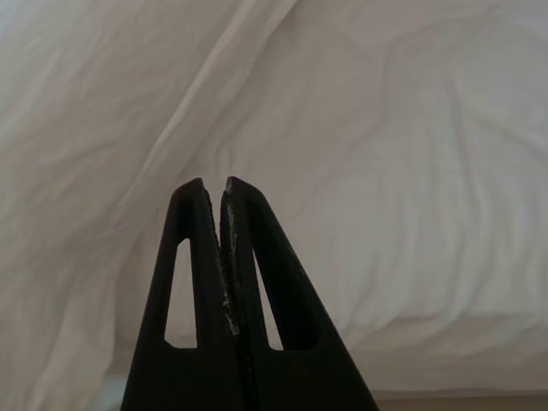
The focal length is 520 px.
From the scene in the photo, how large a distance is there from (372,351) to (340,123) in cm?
21.3

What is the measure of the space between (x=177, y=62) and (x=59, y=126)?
0.332 ft

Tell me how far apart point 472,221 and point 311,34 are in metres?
0.248

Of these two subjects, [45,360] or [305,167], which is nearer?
[45,360]

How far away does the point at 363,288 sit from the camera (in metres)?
0.454

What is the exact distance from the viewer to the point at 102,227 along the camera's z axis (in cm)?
35.5

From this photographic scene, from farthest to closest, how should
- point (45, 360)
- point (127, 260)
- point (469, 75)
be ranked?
1. point (469, 75)
2. point (127, 260)
3. point (45, 360)

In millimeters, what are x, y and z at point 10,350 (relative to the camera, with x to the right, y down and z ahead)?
(-175, 97, 314)

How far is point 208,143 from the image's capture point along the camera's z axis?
1.629 ft

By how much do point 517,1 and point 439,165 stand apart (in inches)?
8.52

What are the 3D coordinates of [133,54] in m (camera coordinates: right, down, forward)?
(-0.099, -0.106, 0.351)

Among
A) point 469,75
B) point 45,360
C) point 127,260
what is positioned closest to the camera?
point 45,360

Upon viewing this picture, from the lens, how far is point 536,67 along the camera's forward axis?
533mm

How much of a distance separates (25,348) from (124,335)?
0.435 feet

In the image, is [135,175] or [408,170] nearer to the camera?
[135,175]

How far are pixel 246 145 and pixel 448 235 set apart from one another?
0.636 ft

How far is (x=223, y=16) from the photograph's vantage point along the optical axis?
399mm

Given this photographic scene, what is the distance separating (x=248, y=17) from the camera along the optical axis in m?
0.416

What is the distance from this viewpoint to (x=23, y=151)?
314 millimetres

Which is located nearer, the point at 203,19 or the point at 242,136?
the point at 203,19

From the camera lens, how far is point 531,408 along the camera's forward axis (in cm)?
67.1

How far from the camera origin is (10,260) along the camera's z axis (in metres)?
0.309

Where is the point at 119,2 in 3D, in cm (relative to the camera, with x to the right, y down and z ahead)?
(-10.8, -14.1, 34.6)
